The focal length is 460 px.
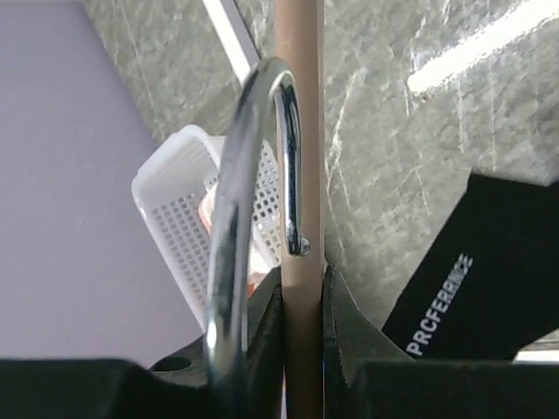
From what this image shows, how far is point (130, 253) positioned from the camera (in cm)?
77.5

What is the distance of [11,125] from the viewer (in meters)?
0.737

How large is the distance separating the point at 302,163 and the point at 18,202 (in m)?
0.723

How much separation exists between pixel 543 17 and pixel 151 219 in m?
0.568

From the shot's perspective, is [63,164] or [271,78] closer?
[271,78]

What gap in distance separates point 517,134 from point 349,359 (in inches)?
13.67

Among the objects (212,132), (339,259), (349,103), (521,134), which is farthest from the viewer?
(212,132)

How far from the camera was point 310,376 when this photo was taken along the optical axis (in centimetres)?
11.3

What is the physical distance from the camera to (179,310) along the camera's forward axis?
791 mm

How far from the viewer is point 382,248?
0.518m

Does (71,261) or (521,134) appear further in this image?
(71,261)

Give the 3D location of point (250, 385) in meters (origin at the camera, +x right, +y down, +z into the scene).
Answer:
(-0.004, 0.027, 0.071)

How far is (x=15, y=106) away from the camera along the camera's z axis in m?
0.747

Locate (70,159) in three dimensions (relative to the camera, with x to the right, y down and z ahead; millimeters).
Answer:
(-334, -80, 767)

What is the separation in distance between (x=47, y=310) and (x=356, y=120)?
0.531m

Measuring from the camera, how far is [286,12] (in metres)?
0.100

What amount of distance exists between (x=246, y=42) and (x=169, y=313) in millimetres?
465

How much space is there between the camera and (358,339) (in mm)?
87

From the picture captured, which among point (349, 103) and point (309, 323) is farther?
point (349, 103)

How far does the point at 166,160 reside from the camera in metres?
0.596

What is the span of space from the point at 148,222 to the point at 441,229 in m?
0.442

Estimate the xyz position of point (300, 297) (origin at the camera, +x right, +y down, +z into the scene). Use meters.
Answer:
(0.005, 0.022, 0.111)

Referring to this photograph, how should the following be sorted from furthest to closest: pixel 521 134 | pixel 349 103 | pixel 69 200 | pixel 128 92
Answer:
1. pixel 128 92
2. pixel 69 200
3. pixel 349 103
4. pixel 521 134
